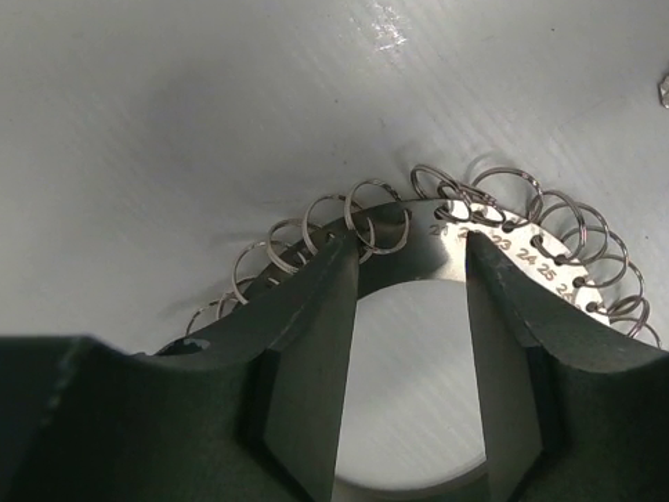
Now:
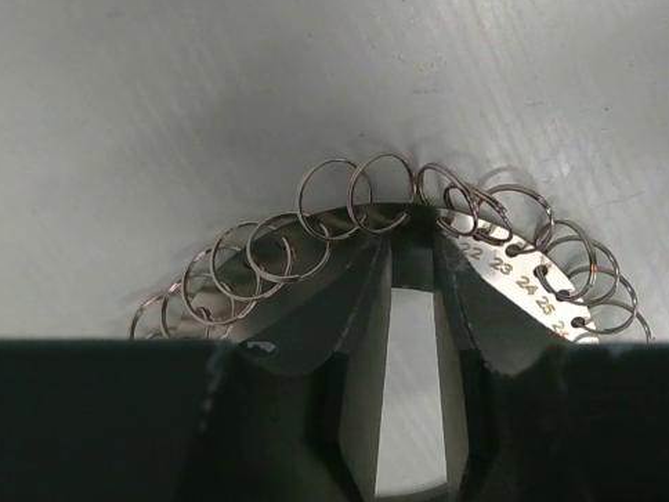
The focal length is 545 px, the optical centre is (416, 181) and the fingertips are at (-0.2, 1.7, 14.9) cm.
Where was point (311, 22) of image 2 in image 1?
[267, 4]
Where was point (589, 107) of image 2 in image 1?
[537, 30]
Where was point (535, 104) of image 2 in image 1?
[489, 38]
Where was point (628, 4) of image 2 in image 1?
out of view
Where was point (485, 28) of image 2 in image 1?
out of view
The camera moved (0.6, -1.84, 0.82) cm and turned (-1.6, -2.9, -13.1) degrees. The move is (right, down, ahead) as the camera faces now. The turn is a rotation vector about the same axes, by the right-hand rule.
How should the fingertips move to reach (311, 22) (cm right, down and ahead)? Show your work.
In image 1: (267, 4)
Lens distortion: small
With the camera's turn undone = (267, 4) rotated by (1.6, 2.9, 13.1) degrees = (340, -37)
Shift in y = -37 − 22 = -59 px
Pixels from centre = -37 − 181 = -218 px
Depth = (focal length × move down − pixels from centre × move ahead) ÷ shift = (545 × (-1.84) − (-218) × 0.82) ÷ (-59) = (-1002.8 − (-178.76)) ÷ (-59) = -824.04 ÷ (-59) = 14.0 cm
Right of the camera = (x − centre x) × depth ÷ focal length = (311 − 416) × 14.0 ÷ 545 = -2.7 cm
Down from the camera = (y − centre y) × depth ÷ focal length = (22 − 181) × 14.0 ÷ 545 = -4.1 cm
From the fingertips = (right, down, depth) − fingertips = (-2.7, -4.1, 14.0) − (-0.2, 1.7, 14.9) = (-2.5, -5.8, -0.9) cm
If I closed now, would that point be between the fingertips? no
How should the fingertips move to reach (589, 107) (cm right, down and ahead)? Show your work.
In image 1: (537, 30)
Lens distortion: small
With the camera's turn undone = (537, 30) rotated by (1.6, 2.9, 13.1) degrees = (601, 47)
Shift in y = 47 − 107 = -60 px
Pixels from centre = 47 − 181 = -134 px
Depth = (focal length × move down − pixels from centre × move ahead) ÷ shift = (545 × (-1.84) − (-134) × 0.82) ÷ (-60) = (-1002.8 − (-109.88)) ÷ (-60) = -892.92 ÷ (-60) = 14.9 cm
Right of the camera = (x − centre x) × depth ÷ focal length = (589 − 416) × 14.9 ÷ 545 = 4.7 cm
Down from the camera = (y − centre y) × depth ÷ focal length = (107 − 181) × 14.9 ÷ 545 = -2.0 cm
From the fingertips = (right, down, depth) − fingertips = (4.7, -2.0, 14.9) − (-0.2, 1.7, 14.9) = (4.9, -3.7, 0.0) cm
If I closed now, would that point be between the fingertips? no
